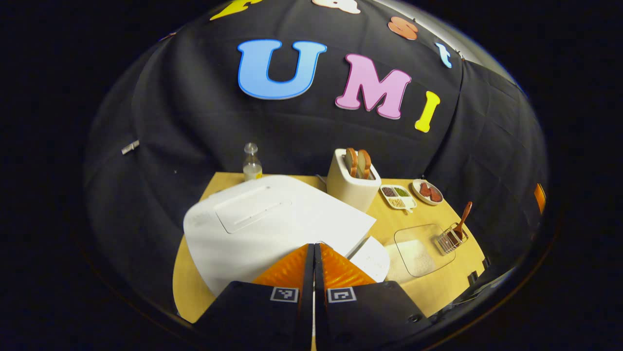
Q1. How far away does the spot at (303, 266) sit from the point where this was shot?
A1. 0.103 m

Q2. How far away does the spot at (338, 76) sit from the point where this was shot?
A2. 0.471 m

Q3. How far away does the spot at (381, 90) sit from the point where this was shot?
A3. 0.527 m

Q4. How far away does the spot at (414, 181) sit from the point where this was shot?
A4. 0.717 m

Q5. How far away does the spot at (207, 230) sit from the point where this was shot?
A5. 0.158 m

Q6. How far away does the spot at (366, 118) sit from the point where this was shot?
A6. 0.605 m

